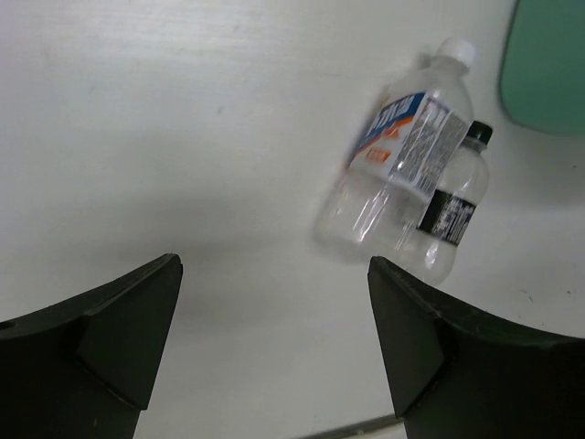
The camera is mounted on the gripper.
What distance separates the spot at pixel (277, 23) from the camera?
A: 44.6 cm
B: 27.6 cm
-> B
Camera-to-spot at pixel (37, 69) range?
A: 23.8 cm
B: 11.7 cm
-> A
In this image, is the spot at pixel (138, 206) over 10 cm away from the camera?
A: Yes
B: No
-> A
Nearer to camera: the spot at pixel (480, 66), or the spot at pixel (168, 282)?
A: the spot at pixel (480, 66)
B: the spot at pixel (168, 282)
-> B
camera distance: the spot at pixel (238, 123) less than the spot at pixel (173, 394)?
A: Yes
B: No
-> A
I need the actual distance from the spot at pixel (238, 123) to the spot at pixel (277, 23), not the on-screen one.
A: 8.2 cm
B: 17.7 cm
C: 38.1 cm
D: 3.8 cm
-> A
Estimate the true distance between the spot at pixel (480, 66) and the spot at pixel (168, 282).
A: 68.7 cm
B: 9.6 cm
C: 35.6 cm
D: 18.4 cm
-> C
